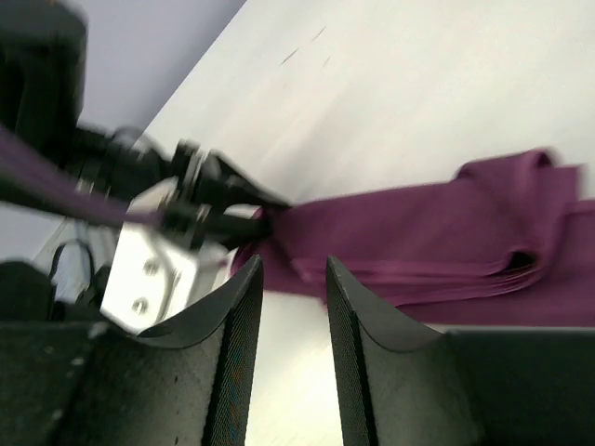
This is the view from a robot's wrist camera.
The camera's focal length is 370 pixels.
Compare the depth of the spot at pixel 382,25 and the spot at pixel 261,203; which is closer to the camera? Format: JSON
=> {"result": "spot at pixel 261,203"}
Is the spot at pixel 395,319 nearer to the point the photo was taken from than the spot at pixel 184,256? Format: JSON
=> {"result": true}
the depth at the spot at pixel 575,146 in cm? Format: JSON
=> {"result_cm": 22.1}
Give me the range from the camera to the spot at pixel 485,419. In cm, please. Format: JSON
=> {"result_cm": 3.1}
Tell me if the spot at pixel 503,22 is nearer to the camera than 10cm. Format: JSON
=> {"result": false}
